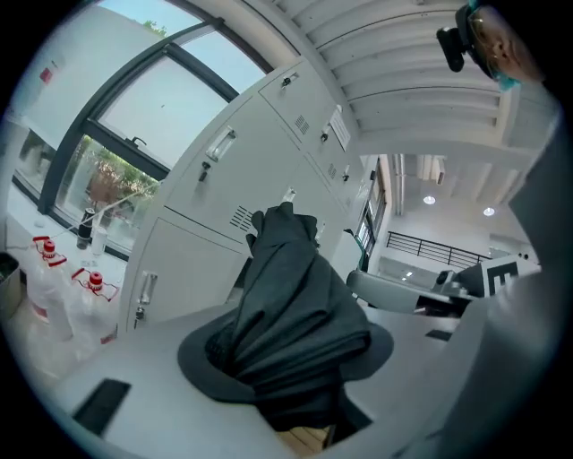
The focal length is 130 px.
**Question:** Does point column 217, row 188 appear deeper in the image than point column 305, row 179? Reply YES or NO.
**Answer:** NO.

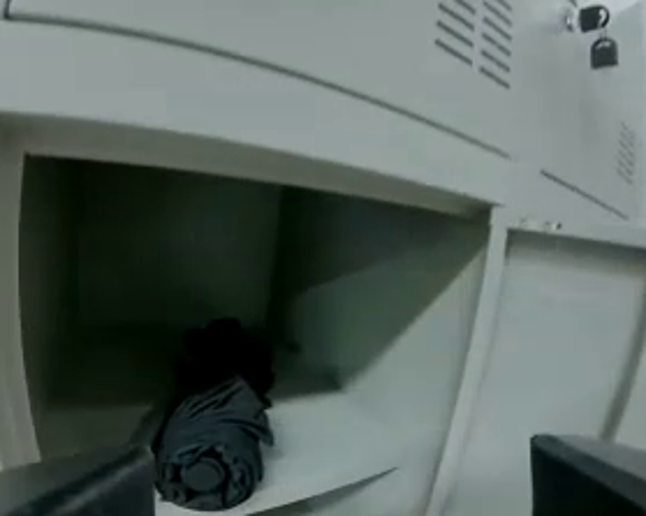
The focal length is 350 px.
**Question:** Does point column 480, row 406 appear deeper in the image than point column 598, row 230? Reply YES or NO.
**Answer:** YES.

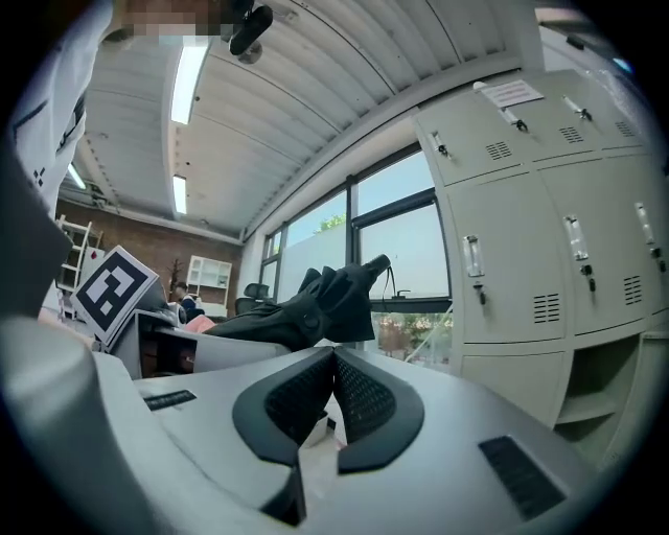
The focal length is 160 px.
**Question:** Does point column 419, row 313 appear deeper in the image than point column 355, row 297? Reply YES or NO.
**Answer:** YES.

